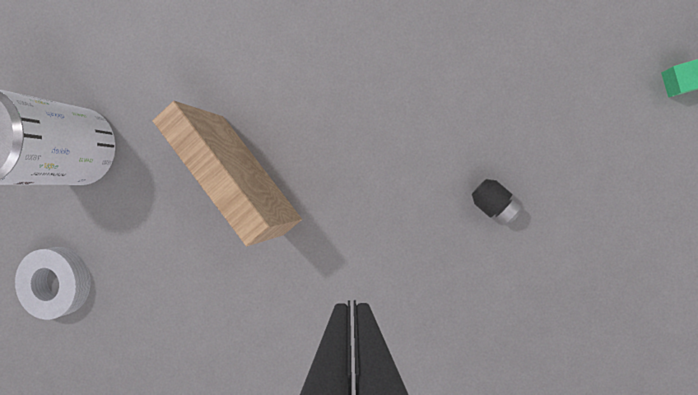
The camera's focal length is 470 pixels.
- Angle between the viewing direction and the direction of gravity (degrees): 11
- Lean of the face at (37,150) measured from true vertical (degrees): 0
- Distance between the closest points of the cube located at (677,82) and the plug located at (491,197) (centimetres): 13.7
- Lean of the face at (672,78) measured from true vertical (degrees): 1
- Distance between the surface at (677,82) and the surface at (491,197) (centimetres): 15.4
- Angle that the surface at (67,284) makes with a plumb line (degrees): 90
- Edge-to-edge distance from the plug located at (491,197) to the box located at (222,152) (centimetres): 14.6
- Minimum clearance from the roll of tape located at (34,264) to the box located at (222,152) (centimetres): 17.9
